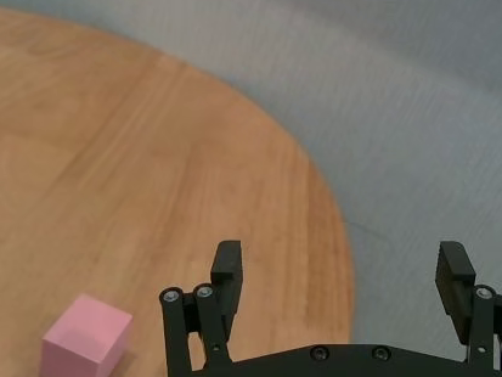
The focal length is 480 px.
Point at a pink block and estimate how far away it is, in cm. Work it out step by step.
Position in the image: (83, 347)
Endpoints: (50, 329), (118, 361)
Apparent span = √((118 - 50)² + (361 - 329)²) = 75 px
Real span ≈ 3.7 cm
Distance = focal length × real span / apparent span = 480 × 3.7 / 75 = 23.7 cm
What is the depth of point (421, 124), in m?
0.55
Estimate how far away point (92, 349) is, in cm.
22.4
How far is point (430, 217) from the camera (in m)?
0.59
